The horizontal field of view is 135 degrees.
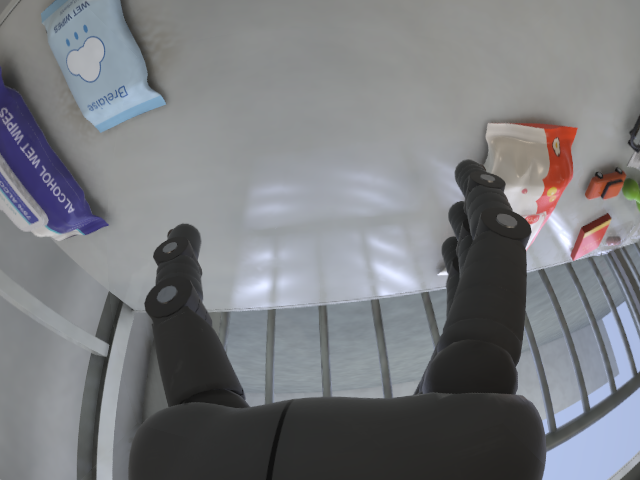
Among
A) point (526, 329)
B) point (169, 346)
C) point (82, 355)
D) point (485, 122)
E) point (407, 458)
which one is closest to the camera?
point (407, 458)

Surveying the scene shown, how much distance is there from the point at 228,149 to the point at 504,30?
196mm

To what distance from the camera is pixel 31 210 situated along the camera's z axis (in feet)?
0.430

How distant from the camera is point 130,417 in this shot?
438mm

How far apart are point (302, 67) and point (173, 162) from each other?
11.3 centimetres

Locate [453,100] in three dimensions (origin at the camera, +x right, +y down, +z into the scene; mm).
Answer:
(86, -90, 144)

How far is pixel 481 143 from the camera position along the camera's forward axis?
0.168m

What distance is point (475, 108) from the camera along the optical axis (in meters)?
0.147

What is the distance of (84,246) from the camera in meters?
0.239

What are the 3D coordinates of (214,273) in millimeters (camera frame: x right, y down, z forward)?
(-119, 38, 288)

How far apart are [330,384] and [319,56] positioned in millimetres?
487

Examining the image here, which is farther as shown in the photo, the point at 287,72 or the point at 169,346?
the point at 287,72

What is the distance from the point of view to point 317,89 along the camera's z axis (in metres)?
0.140

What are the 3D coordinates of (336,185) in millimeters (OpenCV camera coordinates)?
(12, -41, 199)

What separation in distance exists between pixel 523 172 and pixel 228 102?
20.6cm

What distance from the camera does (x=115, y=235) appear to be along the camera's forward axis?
0.748 feet

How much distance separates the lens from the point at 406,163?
185mm

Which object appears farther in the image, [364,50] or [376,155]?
[376,155]

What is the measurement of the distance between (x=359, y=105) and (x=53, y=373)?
2.033ft

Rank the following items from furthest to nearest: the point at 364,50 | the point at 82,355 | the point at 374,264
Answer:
the point at 82,355 → the point at 374,264 → the point at 364,50

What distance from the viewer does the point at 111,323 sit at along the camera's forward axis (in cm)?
37.3

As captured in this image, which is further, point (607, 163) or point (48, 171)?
point (607, 163)

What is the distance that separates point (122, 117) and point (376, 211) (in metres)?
0.208
